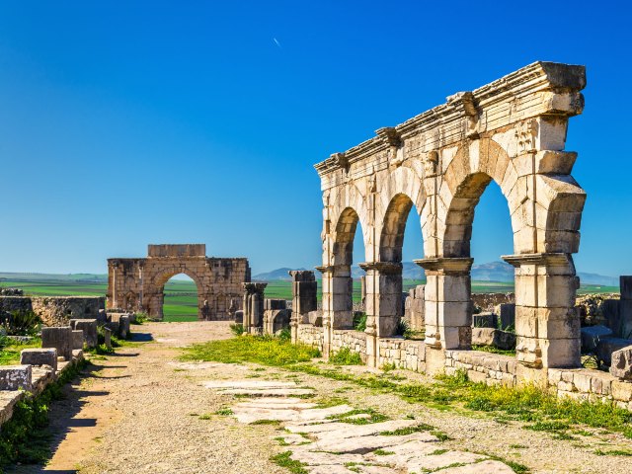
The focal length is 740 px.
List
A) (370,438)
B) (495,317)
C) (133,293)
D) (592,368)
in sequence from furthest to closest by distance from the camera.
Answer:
(133,293), (495,317), (592,368), (370,438)

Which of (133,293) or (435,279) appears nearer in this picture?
(435,279)

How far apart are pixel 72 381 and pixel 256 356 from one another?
558 cm

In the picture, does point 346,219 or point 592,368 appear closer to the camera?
point 592,368

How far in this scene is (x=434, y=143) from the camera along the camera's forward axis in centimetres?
1269

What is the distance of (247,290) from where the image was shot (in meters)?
26.1

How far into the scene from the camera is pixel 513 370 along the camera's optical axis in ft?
33.8

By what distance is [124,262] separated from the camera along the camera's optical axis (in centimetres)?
3659

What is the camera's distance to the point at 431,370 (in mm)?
12531

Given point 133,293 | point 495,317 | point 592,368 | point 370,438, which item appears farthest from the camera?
point 133,293

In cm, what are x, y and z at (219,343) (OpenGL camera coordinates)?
(-285, -314, -2191)

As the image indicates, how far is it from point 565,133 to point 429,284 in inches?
149

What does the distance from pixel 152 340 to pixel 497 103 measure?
15.2 metres

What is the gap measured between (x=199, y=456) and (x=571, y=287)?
212 inches

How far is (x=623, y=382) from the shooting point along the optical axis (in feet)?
27.2

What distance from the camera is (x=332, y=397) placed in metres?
10.6

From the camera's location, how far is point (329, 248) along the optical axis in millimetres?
17875

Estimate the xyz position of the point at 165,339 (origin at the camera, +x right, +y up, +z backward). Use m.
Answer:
(-4.79, -3.25, -23.55)

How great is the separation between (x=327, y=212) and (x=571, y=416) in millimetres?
10507

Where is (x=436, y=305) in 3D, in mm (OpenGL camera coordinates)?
(2032, -1153, -12422)

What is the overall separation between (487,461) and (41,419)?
16.9ft

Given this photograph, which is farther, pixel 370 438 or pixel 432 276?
pixel 432 276

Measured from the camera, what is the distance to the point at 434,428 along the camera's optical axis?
809 centimetres
